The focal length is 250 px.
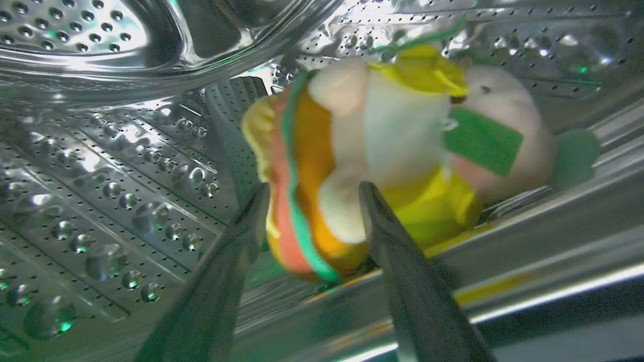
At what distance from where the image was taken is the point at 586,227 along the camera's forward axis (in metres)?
0.070

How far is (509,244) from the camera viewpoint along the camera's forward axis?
80mm

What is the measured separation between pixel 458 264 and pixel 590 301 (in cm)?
3.4

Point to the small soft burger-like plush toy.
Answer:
(392, 125)

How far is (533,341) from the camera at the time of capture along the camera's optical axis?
2.70 inches

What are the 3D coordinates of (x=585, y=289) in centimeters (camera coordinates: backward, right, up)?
(-6.4, 7.4, -3.2)

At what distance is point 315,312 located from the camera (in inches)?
3.80

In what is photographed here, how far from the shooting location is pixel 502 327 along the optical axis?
7.2 cm

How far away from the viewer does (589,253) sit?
66 mm

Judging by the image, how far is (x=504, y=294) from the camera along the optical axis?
0.073 m

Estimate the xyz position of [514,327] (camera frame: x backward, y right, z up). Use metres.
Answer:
(-0.071, 0.059, -0.046)

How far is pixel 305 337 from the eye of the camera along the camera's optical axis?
0.091 m

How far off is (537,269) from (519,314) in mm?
15

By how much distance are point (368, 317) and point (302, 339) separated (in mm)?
26
